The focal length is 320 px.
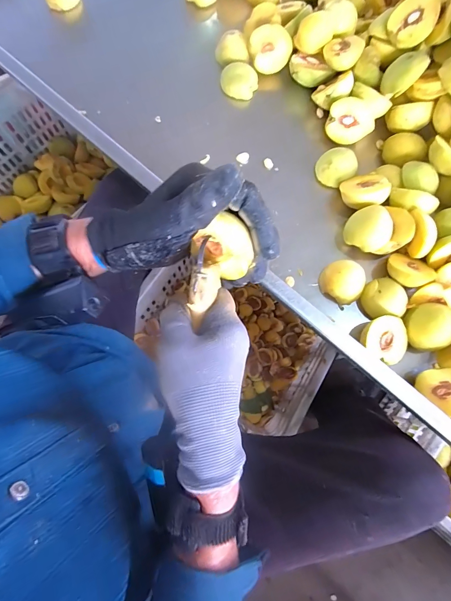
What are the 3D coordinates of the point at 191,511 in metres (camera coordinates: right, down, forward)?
(-0.023, 0.145, 0.216)

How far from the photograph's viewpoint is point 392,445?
34.7 cm

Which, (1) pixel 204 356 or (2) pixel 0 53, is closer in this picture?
(1) pixel 204 356

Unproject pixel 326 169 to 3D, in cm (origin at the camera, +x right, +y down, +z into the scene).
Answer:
(15.4, -19.9, 47.7)

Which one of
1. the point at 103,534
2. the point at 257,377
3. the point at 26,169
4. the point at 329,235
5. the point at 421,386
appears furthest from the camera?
the point at 26,169

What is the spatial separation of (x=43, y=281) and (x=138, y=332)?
1.220ft

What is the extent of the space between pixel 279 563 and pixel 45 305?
14.04 inches

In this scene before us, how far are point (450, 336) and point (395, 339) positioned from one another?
6.1 cm

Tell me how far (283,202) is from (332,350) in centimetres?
26.2

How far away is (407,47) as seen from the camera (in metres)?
0.46

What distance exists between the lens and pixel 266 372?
0.63 metres

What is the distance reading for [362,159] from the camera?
55.7 centimetres

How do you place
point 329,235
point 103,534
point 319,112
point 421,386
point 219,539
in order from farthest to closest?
point 319,112
point 329,235
point 421,386
point 103,534
point 219,539

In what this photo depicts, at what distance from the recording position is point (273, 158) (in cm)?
51.0

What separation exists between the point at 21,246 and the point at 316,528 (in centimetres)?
38.8

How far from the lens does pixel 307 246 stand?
467mm

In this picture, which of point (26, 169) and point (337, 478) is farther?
point (26, 169)

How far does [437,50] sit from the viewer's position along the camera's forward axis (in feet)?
1.51

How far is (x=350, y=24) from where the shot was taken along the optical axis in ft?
1.68

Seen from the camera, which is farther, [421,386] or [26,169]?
[26,169]

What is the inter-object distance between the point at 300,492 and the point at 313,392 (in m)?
0.21

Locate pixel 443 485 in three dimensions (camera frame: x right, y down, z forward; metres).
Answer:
(0.222, 0.189, 0.316)

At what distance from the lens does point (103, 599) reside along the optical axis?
0.673ft
